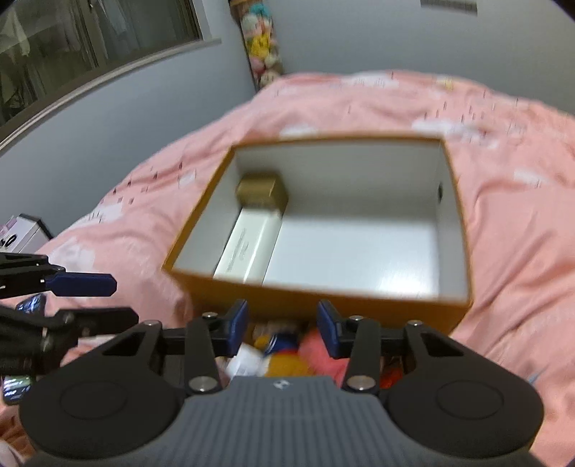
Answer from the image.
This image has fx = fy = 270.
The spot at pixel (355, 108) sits 22 inches from the camera.
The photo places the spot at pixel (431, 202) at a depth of 14 inches.
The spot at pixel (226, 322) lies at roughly 4 inches from the camera.
